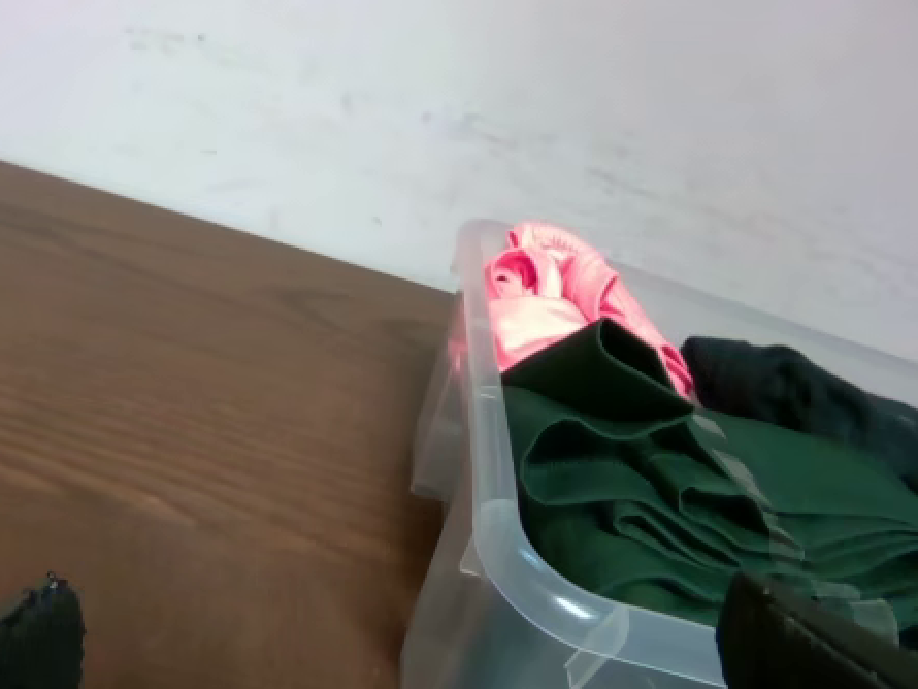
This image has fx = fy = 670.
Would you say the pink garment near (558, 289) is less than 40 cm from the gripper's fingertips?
Yes

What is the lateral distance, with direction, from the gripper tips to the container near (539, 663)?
3.9 cm to the right

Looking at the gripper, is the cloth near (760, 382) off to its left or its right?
Right

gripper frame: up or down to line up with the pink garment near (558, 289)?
Down

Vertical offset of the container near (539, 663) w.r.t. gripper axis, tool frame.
6.6 cm down

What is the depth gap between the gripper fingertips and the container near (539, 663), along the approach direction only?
Approx. 4.7 cm

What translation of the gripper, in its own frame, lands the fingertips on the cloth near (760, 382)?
18.0 cm to the right, 7.3 cm down, 21.6 cm forward

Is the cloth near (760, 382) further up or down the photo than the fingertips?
Up

